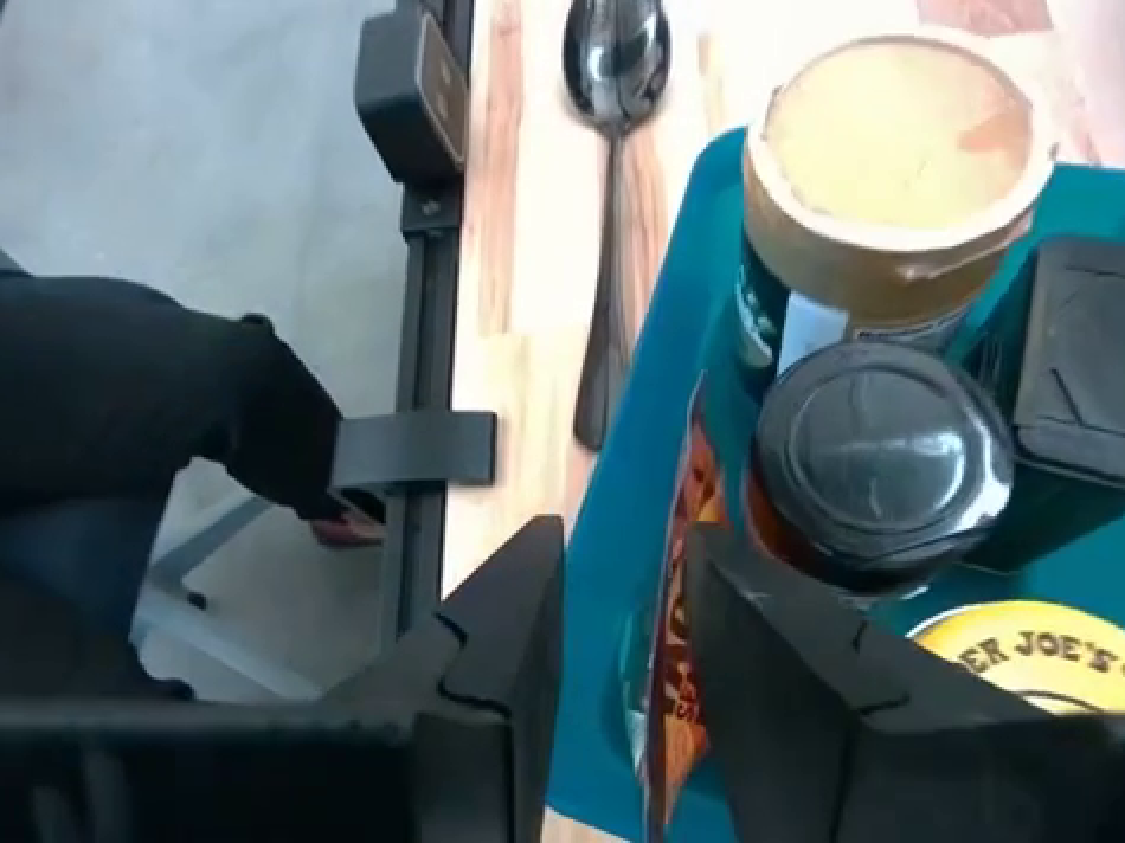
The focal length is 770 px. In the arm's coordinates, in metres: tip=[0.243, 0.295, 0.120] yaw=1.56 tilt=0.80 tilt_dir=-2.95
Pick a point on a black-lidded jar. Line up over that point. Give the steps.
Black-lidded jar: at (891, 467)
Spot straight below the gripper: (683, 664)
Gap right in the image ≈ 0.043 m
Gap up in the image ≈ 0.019 m
Image right, in the arm's axes = (cos(yaw), sin(yaw)) = (cos(1.56), sin(1.56)) = (0.011, 1.000)
Image up, in the arm's axes = (-sin(yaw), cos(yaw)) = (-1.000, 0.011)
Move = gap right · image right + gap up · image up = 0.043 · (0.011, 1.000) + 0.019 · (-1.000, 0.011) = (-0.019, 0.043) m
New position = tip + move = (0.243, 0.295) + (-0.019, 0.043) = (0.224, 0.338) m
Length of the move = √((-0.019)² + 0.043²) = 0.047 m
Lined up before moving (within 0.02 m)? 0.047 ≥ 0.02, so no
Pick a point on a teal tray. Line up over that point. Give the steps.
Teal tray: at (671, 280)
Spot straight below the gripper: (683, 664)
Gap right in the image ≈ 0.006 m
Gap up in the image ≈ 0.090 m
Image right, in the arm's axes = (cos(yaw), sin(yaw)) = (cos(1.56), sin(1.56)) = (0.011, 1.000)
Image up, in the arm's axes = (-sin(yaw), cos(yaw)) = (-1.000, 0.011)
Move = gap right · image right + gap up · image up = 0.006 · (0.011, 1.000) + 0.090 · (-1.000, 0.011) = (-0.090, 0.007) m
New position = tip + move = (0.243, 0.295) + (-0.090, 0.007) = (0.153, 0.302) m
Length of the move = √((-0.090)² + 0.007²) = 0.090 m
Lined up before moving (within 0.02 m)? 0.090 ≥ 0.02, so no
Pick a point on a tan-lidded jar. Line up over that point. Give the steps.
Tan-lidded jar: at (898, 143)
Spot straight below the gripper: (683, 664)
Gap right in the image ≈ 0.054 m
Gap up in the image ≈ 0.087 m
Image right, in the arm's axes = (cos(yaw), sin(yaw)) = (cos(1.56), sin(1.56)) = (0.011, 1.000)
Image up, in the arm's axes = (-sin(yaw), cos(yaw)) = (-1.000, 0.011)
Move = gap right · image right + gap up · image up = 0.054 · (0.011, 1.000) + 0.087 · (-1.000, 0.011) = (-0.086, 0.055) m
New position = tip + move = (0.243, 0.295) + (-0.086, 0.055) = (0.157, 0.350) m
Length of the move = √((-0.086)² + 0.055²) = 0.102 m
Lined up before moving (within 0.02 m)? 0.102 ≥ 0.02, so no
